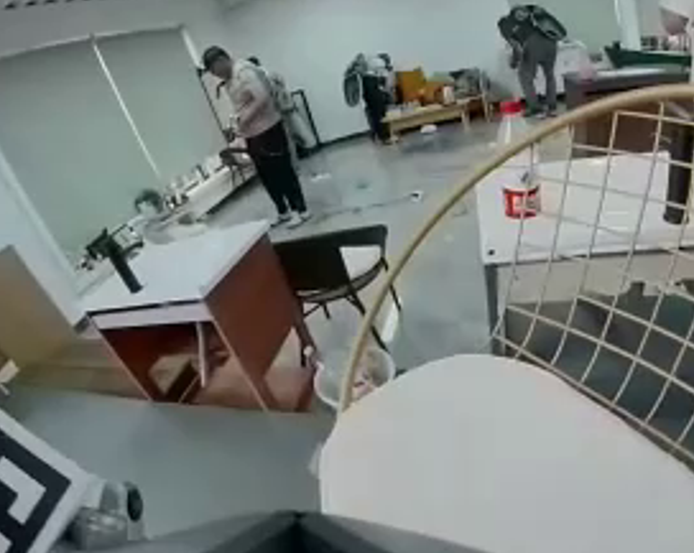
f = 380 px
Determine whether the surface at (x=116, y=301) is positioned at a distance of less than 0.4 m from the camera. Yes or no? no
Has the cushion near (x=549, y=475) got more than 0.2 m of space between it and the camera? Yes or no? yes
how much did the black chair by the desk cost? i can't tell the chair's price from a photo.
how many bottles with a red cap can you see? just one
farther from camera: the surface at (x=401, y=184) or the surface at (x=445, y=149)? the surface at (x=445, y=149)
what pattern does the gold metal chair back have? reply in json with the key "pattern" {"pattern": "grid"}
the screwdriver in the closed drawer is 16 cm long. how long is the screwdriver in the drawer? the screwdriver is 16 cm long.
